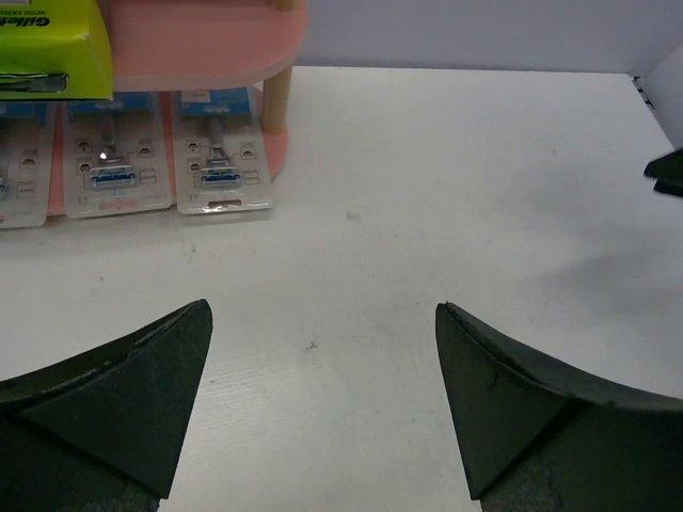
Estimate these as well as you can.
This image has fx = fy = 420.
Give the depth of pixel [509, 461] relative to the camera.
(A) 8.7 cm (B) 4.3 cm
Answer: A
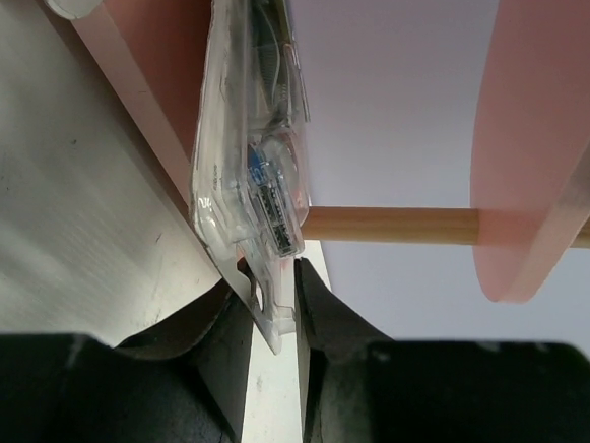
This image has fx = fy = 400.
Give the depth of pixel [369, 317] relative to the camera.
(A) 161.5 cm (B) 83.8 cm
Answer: B
